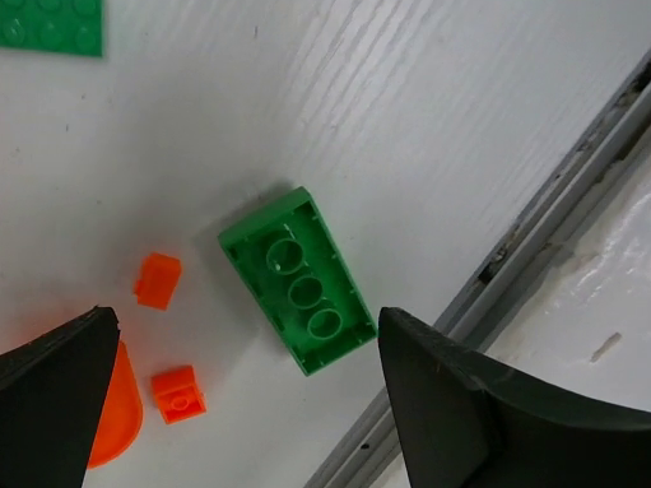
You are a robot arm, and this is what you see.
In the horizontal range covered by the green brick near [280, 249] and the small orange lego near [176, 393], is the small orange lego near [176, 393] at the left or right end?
Left

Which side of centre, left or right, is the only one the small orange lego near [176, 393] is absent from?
Right

